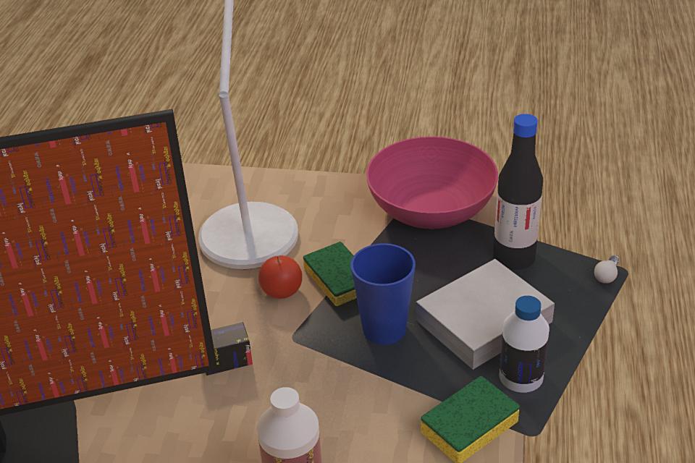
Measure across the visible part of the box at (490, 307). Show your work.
Physical size ≈ 14.7 cm
Edges: (438, 339), (529, 284)
Apparent size = sqrt((529 - 438)^2 + (339 - 284)^2) = 106 px
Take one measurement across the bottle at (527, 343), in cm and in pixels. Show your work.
Physical size ≈ 5.3 cm
Edges: (502, 341), (546, 346)
Apparent size = sqrt((546 - 502)^2 + (346 - 341)^2) = 44 px
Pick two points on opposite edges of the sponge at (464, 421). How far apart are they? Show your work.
Physical size ≈ 10.6 cm
Edges: (434, 444), (504, 393)
Apparent size = sqrt((504 - 434)^2 + (444 - 393)^2) = 87 px
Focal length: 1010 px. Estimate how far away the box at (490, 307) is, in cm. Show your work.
Distance from the camera = focal length * physical size / apparent size = 1010 * 14.7 / 106 = 140.1 cm
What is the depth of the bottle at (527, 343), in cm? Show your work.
Distance from the camera = focal length * physical size / apparent size = 1010 * 5.3 / 44 = 121.7 cm
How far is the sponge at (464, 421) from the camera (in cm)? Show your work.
Distance from the camera = focal length * physical size / apparent size = 1010 * 10.6 / 87 = 123.1 cm
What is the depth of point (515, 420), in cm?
120.7
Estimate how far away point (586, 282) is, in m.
1.404
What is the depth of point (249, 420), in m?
1.233
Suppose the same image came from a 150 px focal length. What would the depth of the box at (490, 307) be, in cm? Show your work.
Distance from the camera = focal length * physical size / apparent size = 150 * 14.7 / 106 = 20.8 cm
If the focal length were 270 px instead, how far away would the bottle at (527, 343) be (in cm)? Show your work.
Distance from the camera = focal length * physical size / apparent size = 270 * 5.3 / 44 = 32.5 cm
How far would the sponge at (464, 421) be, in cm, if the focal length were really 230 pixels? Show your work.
Distance from the camera = focal length * physical size / apparent size = 230 * 10.6 / 87 = 28.0 cm
